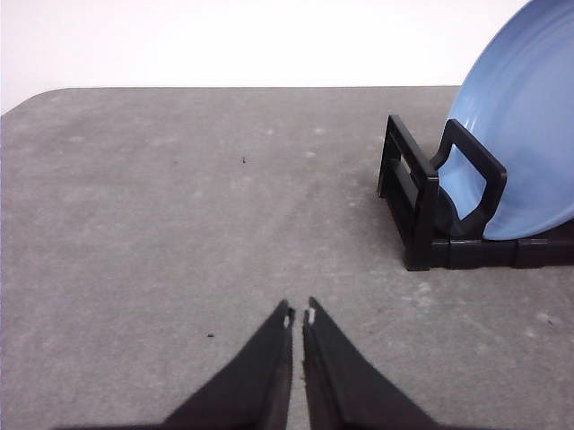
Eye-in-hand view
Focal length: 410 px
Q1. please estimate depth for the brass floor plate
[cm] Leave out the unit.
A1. No brass floor plate in this image.

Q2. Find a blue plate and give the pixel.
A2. (x=526, y=133)

